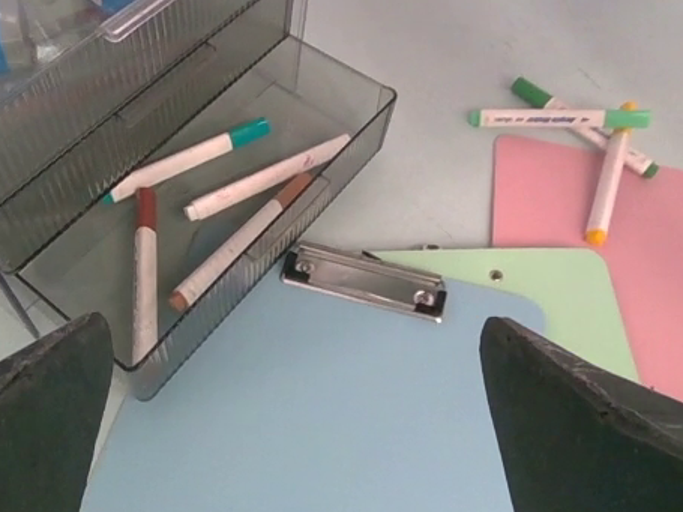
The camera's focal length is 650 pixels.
Would shifting the yellow-capped marker @ (x=620, y=141) to the right be the way to align it with the stationary gripper?
No
Name the horizontal direction in the image that the brown cap @ (x=147, y=206) should be moved to align with the gripper.
Right
